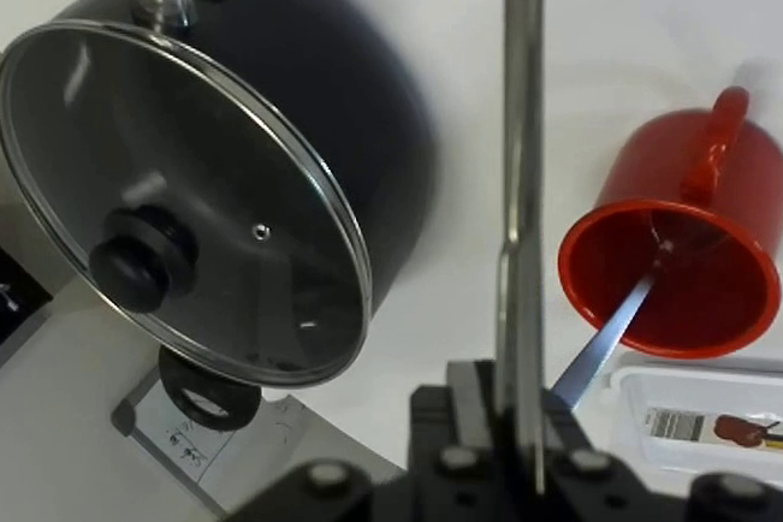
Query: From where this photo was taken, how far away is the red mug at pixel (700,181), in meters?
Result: 0.356 m
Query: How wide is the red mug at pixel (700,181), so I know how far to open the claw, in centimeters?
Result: 8.8 cm
